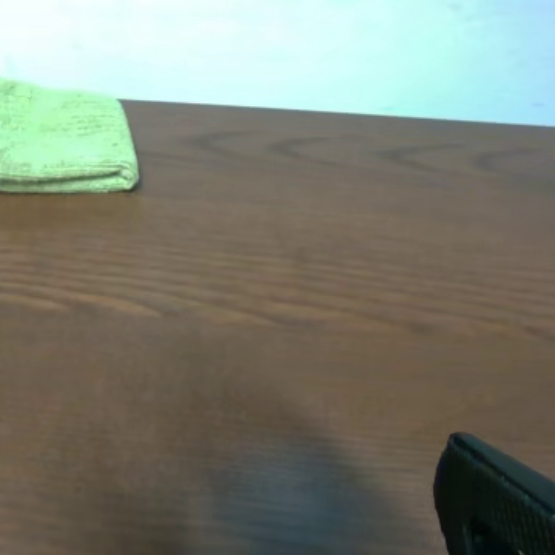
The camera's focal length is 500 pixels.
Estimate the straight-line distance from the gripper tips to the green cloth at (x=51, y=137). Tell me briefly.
Roughly 15.7 in.
